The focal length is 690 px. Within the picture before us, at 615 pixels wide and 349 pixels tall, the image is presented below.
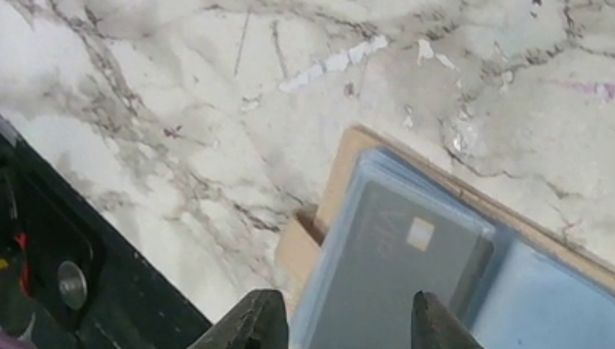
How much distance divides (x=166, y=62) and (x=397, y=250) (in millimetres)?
168

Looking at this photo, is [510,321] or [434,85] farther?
[434,85]

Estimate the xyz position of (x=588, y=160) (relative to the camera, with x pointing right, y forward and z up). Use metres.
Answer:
(0.093, 0.221, 0.005)

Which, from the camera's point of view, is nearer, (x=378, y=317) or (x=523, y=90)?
(x=523, y=90)

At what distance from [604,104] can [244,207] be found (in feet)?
0.57

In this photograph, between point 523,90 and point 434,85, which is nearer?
point 523,90

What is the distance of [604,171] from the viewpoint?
218 millimetres

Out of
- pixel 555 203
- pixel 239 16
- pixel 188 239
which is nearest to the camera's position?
pixel 555 203

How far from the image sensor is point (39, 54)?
1.424 feet

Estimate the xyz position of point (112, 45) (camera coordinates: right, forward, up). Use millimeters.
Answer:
(-103, 385, 68)

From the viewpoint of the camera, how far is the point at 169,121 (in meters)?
0.36

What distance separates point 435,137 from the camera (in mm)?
259

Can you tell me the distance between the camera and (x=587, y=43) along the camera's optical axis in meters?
0.22

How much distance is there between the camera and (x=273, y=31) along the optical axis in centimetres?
30.8

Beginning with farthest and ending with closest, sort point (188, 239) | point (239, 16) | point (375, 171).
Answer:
point (188, 239), point (239, 16), point (375, 171)

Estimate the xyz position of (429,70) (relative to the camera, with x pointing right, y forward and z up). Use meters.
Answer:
(0.046, 0.258, 0.038)

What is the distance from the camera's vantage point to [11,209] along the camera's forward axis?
17.65 inches

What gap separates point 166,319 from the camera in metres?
0.38

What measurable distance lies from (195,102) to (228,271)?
0.276 ft

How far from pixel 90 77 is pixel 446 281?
24.9 centimetres

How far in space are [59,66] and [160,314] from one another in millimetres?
158

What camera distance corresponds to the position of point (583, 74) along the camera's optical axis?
220 millimetres

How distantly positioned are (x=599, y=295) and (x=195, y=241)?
0.686 feet
